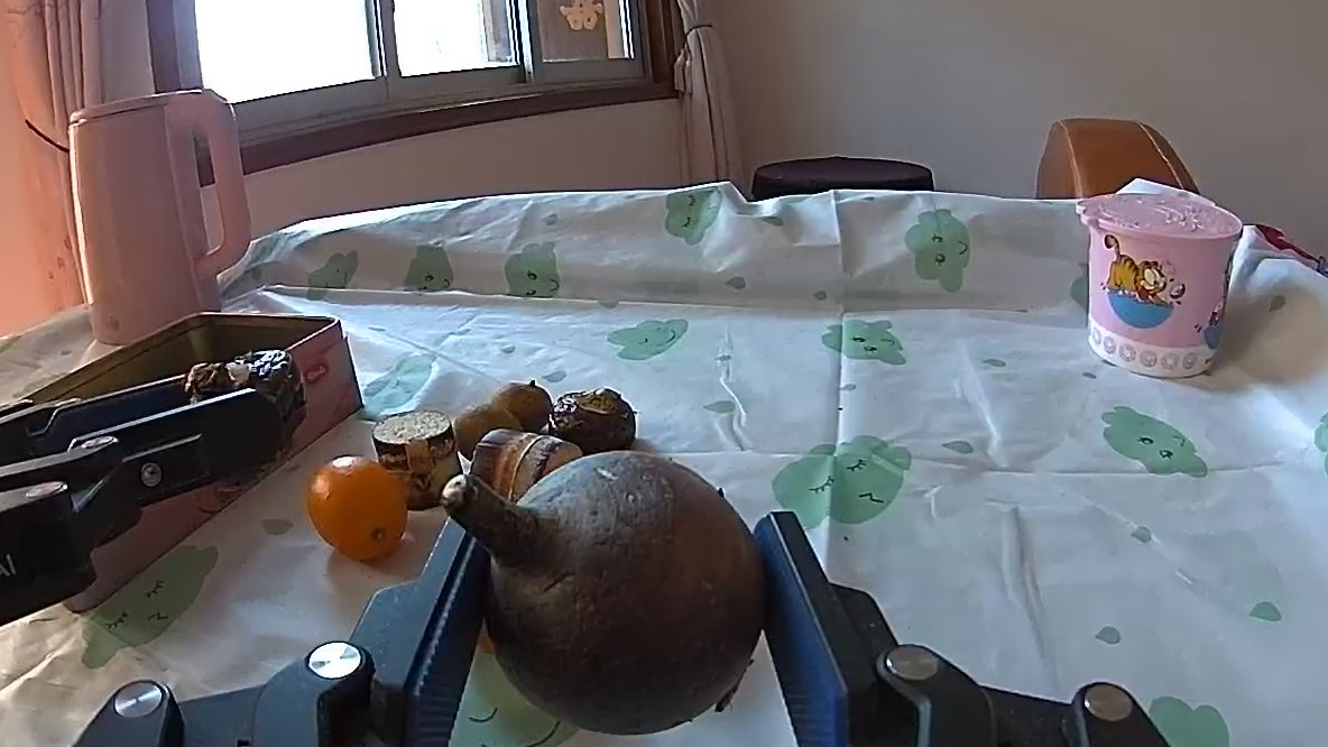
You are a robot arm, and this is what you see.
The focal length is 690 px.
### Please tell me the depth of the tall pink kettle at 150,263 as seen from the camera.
49.8 cm

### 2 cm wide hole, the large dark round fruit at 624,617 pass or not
no

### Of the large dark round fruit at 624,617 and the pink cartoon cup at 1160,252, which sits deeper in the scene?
the pink cartoon cup

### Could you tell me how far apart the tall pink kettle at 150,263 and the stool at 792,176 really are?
187.4 cm

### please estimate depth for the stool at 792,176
204.6 cm

